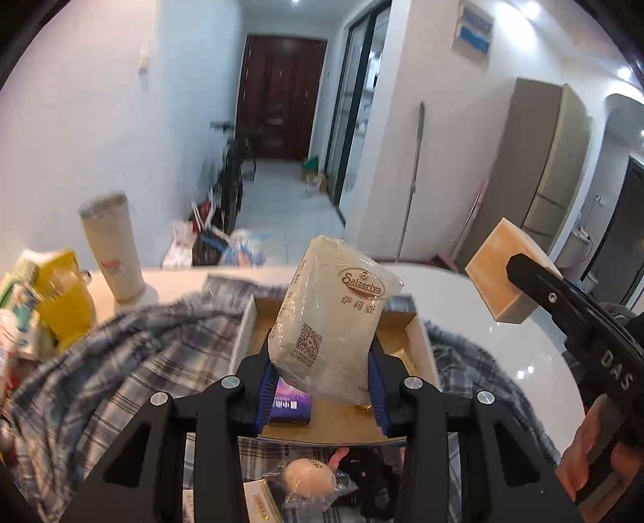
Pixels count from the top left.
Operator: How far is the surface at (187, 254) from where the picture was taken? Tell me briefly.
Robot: Along the camera's viewing axis, the surface at (187, 254) is 1335 millimetres out.
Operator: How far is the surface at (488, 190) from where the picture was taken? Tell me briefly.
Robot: Along the camera's viewing axis, the surface at (488, 190) is 1497 millimetres out.
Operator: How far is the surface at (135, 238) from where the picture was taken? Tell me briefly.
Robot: Along the camera's viewing axis, the surface at (135, 238) is 932 millimetres out.
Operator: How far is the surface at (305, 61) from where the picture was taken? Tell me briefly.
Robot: Along the camera's viewing axis, the surface at (305, 61) is 2745 millimetres out.
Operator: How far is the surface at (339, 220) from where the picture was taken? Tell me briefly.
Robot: Along the camera's viewing axis, the surface at (339, 220) is 2364 millimetres out.
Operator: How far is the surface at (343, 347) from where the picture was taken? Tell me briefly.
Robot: Along the camera's viewing axis, the surface at (343, 347) is 105 millimetres out.
